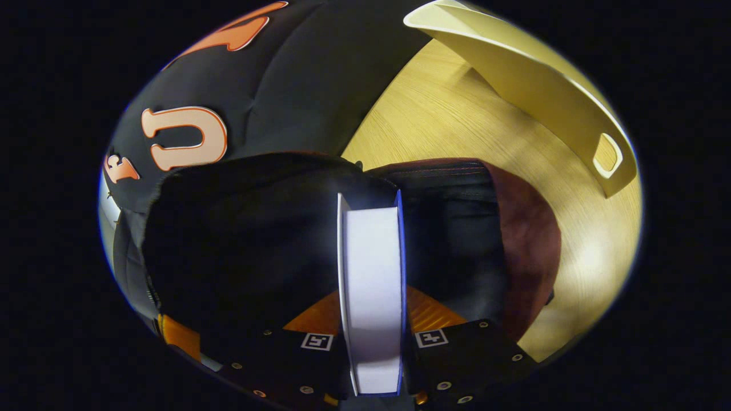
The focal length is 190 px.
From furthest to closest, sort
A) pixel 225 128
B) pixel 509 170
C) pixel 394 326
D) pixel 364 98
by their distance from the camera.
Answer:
pixel 364 98, pixel 225 128, pixel 509 170, pixel 394 326

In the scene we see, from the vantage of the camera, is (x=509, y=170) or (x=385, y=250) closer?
(x=385, y=250)

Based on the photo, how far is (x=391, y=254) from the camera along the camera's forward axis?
0.109 meters

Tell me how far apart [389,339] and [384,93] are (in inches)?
23.25

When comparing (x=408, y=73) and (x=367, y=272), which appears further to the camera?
(x=408, y=73)

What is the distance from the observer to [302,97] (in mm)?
373

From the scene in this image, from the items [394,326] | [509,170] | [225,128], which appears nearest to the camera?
[394,326]

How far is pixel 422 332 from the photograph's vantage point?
0.230 ft

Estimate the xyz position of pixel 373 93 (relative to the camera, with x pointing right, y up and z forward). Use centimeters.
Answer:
(1.9, 39.3, 44.8)

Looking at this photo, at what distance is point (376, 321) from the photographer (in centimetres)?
9.4

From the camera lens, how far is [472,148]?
23.3cm

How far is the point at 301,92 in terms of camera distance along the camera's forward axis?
1.178ft

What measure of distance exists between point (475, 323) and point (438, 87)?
415 millimetres

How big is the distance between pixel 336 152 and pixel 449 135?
1.344 ft

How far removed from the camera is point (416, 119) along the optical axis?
1.095 feet

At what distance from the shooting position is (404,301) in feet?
0.319

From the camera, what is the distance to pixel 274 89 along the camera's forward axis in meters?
0.316

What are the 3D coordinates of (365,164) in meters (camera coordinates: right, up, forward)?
(-0.006, 0.141, 0.492)

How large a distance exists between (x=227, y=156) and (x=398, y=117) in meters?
0.479

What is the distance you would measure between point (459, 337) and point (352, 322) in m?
0.064

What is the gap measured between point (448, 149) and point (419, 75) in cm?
25.6

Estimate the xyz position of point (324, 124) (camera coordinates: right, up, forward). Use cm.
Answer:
(-12.5, 28.3, 47.7)

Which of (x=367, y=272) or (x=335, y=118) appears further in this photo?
(x=335, y=118)
